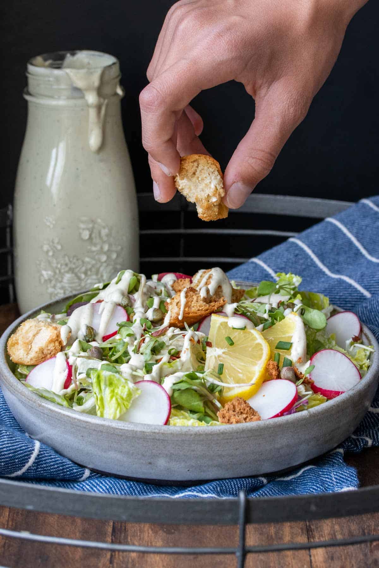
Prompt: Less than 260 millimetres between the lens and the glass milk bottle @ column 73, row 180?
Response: Nope.

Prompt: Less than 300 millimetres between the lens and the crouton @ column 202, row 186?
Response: Nope.

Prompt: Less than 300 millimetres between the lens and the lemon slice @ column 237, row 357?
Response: Nope.

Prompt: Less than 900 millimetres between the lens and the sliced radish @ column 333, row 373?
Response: Yep.

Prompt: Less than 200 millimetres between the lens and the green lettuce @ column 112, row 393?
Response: Nope.

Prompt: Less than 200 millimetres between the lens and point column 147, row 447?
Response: Nope.

